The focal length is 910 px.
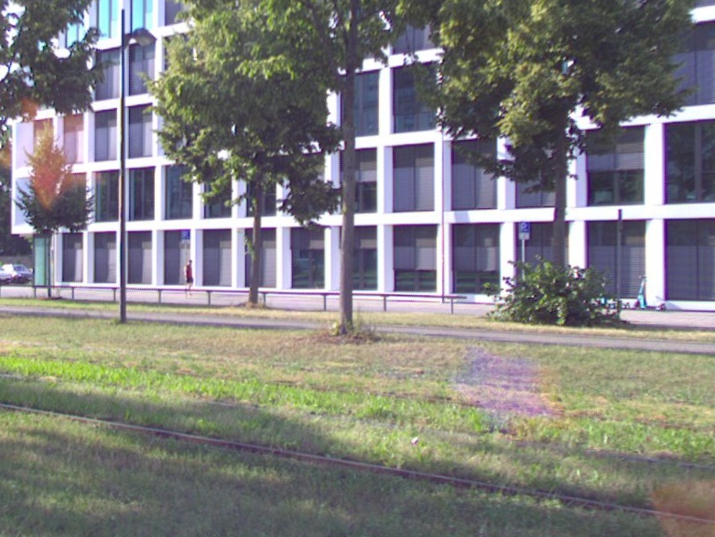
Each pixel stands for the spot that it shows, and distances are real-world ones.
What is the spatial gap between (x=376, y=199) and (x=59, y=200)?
1423 cm

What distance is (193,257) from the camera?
4670 cm

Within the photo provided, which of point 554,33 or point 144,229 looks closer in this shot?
point 554,33

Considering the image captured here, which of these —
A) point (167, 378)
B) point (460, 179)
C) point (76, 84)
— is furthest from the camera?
point (460, 179)

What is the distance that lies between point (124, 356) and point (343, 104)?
5547 millimetres

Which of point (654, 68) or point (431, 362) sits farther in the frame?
point (654, 68)

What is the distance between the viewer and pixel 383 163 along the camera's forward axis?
41.5m

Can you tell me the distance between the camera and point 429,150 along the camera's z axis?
1600 inches

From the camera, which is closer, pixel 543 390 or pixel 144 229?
pixel 543 390

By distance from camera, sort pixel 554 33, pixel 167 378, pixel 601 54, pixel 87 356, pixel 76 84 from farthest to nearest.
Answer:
pixel 601 54 > pixel 554 33 > pixel 76 84 > pixel 87 356 > pixel 167 378

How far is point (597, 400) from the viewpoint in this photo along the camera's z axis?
967 centimetres

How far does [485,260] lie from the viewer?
130 feet

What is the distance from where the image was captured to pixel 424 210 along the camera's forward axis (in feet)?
134

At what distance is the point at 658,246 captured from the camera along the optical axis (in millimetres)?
36167

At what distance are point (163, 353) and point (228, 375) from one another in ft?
10.3

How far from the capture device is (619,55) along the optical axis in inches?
906

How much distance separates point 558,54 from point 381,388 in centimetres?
1527

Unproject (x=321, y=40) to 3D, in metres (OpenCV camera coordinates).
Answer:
(-0.63, -3.72, 15.43)

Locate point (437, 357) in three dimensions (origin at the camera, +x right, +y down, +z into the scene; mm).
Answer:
(1031, 1186, 13224)

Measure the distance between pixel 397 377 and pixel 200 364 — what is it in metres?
2.76

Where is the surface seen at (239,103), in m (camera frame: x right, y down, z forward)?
(-2.19, -2.98, 16.82)

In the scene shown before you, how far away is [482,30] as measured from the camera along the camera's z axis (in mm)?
14343

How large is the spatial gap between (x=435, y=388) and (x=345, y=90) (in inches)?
260
